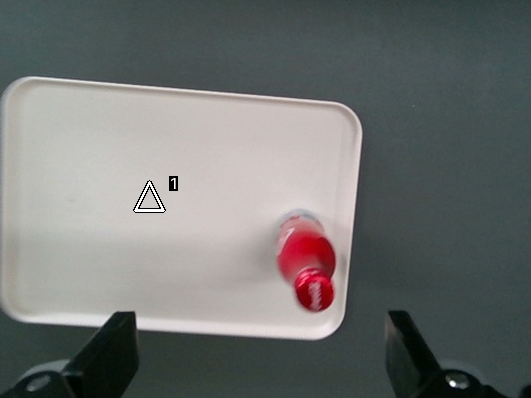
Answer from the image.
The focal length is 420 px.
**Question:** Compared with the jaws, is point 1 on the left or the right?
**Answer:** left

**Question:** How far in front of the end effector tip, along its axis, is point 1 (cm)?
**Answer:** 29.7 cm

